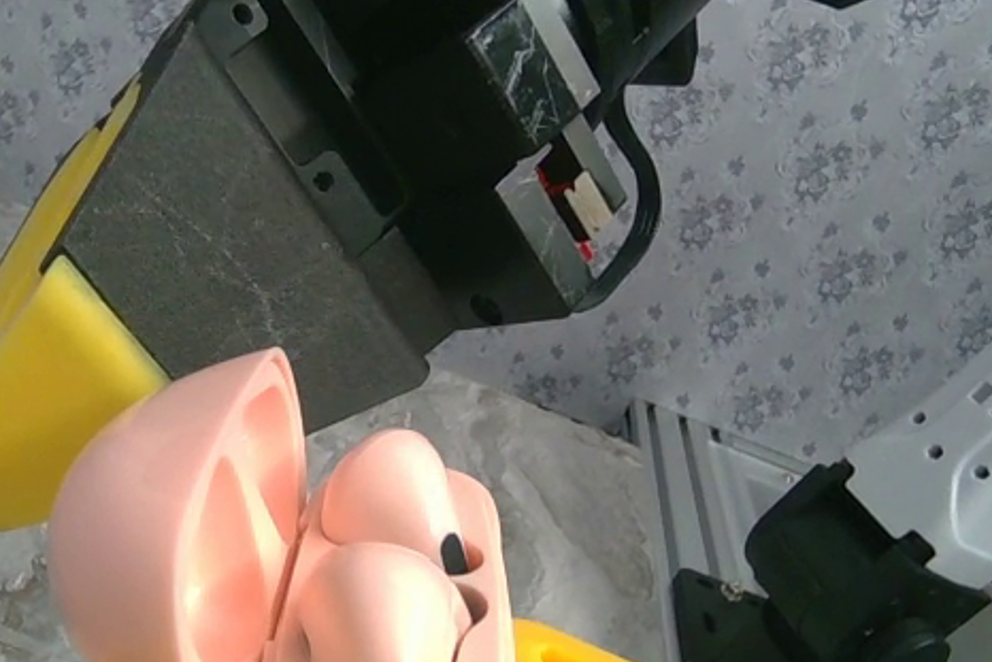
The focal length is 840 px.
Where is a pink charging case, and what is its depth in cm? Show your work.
Pixel: (218, 597)
Edges: (62, 610), (509, 610)
Size in the image = 509 - 62 = 447 px
True size: about 3.7 cm
Distance from the camera = focal length * true size / size in the image = 840 * 3.7 / 447 = 7.0 cm
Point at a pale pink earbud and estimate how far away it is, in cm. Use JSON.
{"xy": [384, 616], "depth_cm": 6.3}
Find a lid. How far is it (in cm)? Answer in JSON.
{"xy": [175, 522], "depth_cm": 5.8}
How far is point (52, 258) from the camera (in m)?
0.100
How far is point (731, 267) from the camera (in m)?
0.658
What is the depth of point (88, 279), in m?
0.101
